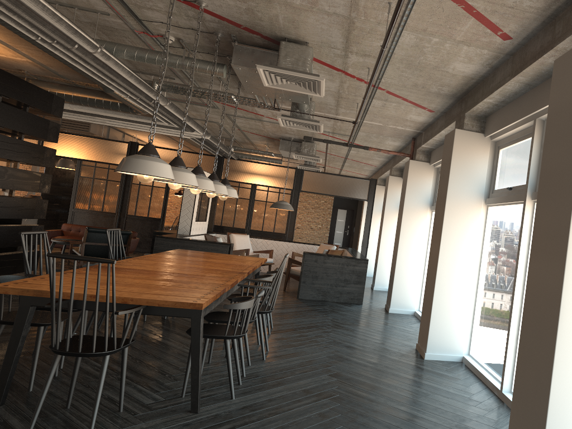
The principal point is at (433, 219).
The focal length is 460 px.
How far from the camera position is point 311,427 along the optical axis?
10.4 feet

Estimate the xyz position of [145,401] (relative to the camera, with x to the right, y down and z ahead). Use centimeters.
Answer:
(-200, 127, 324)

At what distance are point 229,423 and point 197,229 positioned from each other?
7.24 metres

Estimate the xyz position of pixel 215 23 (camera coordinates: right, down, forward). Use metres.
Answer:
(-2.03, -1.82, 4.31)

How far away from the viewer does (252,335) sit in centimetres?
534

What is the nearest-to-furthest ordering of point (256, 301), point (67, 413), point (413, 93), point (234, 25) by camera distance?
point (67, 413) → point (256, 301) → point (234, 25) → point (413, 93)

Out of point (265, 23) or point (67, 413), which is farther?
point (265, 23)

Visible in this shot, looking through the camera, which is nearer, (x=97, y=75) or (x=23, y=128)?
(x=97, y=75)

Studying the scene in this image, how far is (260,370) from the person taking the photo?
165 inches

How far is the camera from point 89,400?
3.14 metres

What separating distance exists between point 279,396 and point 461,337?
232 centimetres

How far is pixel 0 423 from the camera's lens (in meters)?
2.70

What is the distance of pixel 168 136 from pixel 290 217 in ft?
12.4

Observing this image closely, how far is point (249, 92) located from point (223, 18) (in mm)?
1599

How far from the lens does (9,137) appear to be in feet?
19.6

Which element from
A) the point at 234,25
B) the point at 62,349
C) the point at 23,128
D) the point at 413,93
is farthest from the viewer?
the point at 23,128

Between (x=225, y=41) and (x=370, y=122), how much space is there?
300cm

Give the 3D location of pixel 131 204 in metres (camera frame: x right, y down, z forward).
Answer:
(-7.97, -0.40, 12.27)

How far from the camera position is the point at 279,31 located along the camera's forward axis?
4.30 m

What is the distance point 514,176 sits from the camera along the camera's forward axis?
496 cm

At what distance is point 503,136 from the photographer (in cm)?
521

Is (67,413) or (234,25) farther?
(234,25)

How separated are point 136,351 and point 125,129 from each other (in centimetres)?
987
